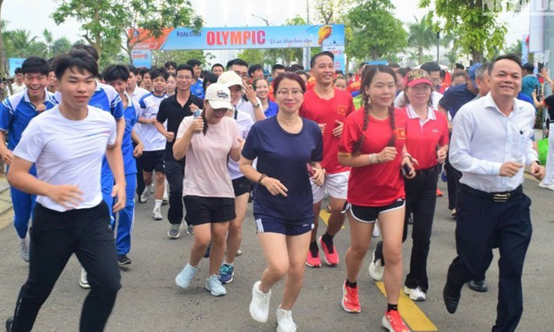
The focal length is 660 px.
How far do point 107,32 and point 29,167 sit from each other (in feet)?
90.3

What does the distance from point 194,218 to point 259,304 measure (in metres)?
1.08

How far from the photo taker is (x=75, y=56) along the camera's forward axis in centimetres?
399

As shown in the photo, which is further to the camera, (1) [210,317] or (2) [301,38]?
(2) [301,38]

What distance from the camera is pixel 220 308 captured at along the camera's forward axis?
5.32 m

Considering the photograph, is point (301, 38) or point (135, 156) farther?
point (301, 38)

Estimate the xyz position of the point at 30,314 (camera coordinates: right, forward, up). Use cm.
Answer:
(-150, 402, -91)

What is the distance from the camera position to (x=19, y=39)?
259 ft

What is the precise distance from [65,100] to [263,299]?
1.97 m

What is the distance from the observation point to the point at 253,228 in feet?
27.7

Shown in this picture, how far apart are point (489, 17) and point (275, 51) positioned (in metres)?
53.2

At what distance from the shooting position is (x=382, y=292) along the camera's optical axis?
565cm

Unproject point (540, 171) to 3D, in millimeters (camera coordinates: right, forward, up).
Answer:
(1735, 4348, -37)

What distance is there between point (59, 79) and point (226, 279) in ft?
9.00

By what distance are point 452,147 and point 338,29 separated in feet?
117

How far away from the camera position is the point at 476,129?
440 centimetres

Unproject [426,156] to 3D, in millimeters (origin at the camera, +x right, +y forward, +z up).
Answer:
(1203, 5324, 73)

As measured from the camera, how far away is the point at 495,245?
14.9 feet

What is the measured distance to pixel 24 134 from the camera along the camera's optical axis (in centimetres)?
374

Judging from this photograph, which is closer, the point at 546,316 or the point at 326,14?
the point at 546,316

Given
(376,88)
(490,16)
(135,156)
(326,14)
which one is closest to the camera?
(376,88)

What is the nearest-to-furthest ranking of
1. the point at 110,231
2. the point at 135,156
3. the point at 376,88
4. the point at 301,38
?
the point at 110,231, the point at 376,88, the point at 135,156, the point at 301,38

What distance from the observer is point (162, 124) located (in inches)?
297
